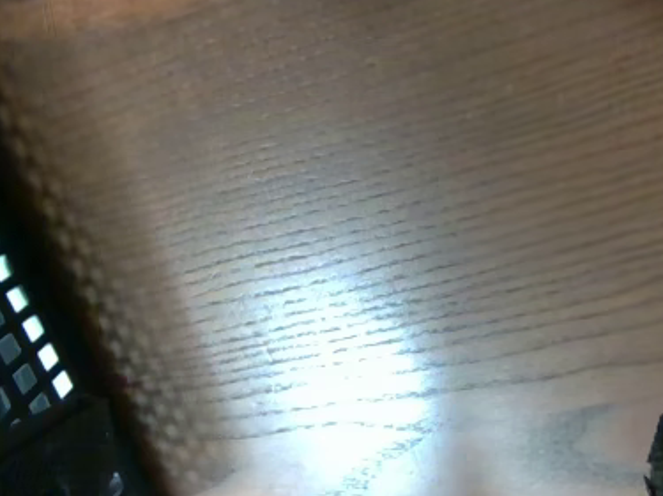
Distance of the point at <281, 216> from the lens?
A: 10.7 cm
B: 21.5 cm
C: 15.1 cm
B
What distance is there between the point at <46, 133> and the point at <428, 187>?
A: 14.1 cm
B: 26.3 cm
A
Quick one: depth of the point at <428, 187>?
A: 55.8 cm
B: 20.3 cm
C: 39.8 cm
D: 28.4 cm
B
Roughly how far is the point at <464, 290> from the point at <372, 71> in the actual scene?
A: 35.4 cm
B: 22.2 cm
C: 8.7 cm
D: 13.9 cm
C
